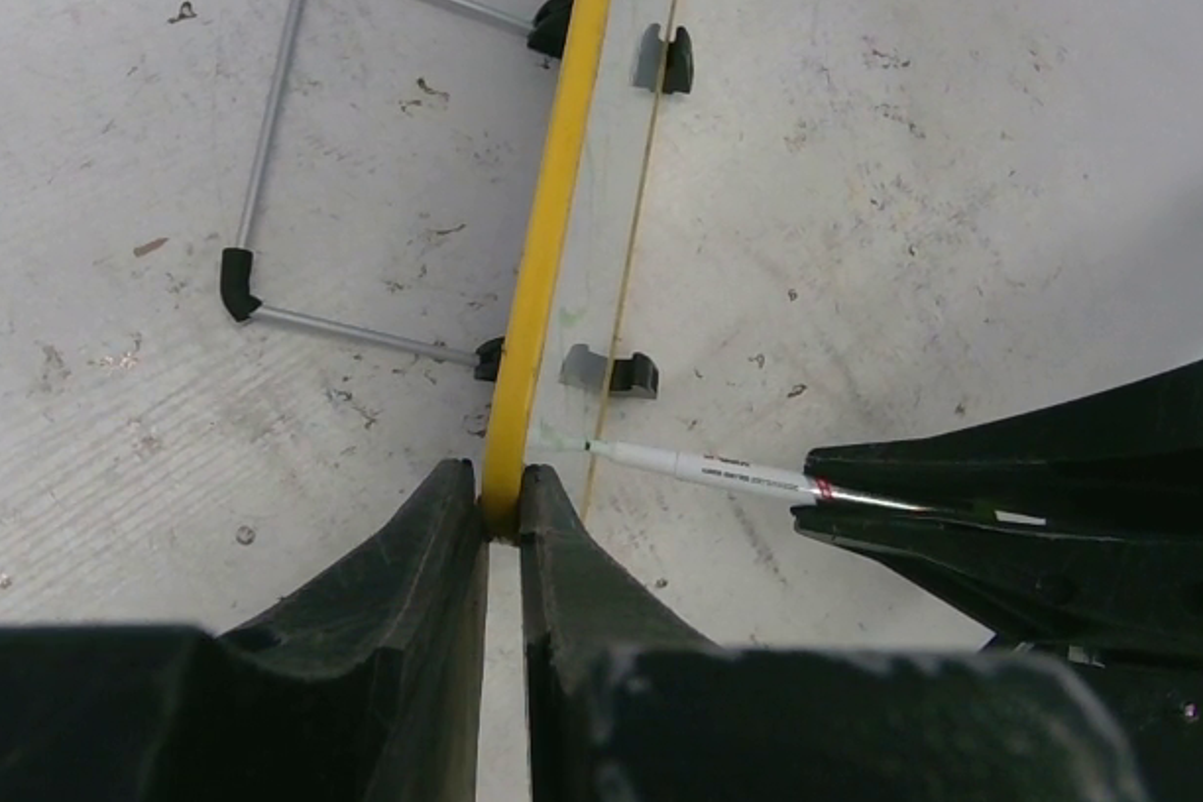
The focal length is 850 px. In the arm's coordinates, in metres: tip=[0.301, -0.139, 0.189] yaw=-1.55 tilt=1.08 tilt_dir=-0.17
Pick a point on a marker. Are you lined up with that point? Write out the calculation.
Marker: at (708, 470)
Spot straight below the gripper: (355, 499)
Error right in the image: about 0.103 m
Error up in the image: about 0.010 m
Image right, in the arm's axes = (cos(yaw), sin(yaw)) = (cos(-1.55), sin(-1.55)) = (0.021, -1.000)
Image up, in the arm's axes = (-sin(yaw), cos(yaw)) = (1.000, 0.021)
Move = error right * image right + error up * image up = 0.103 * (0.021, -1.000) + 0.010 * (1.000, 0.021) = (0.012, -0.103) m
Goal = tip + move = (0.301, -0.139) + (0.012, -0.103) = (0.313, -0.242) m
Distance to move = sqrt(0.012^2 + (-0.103)^2) = 0.104 m
Lined up (within 0.02 m)? 0.104 >= 0.02, so no
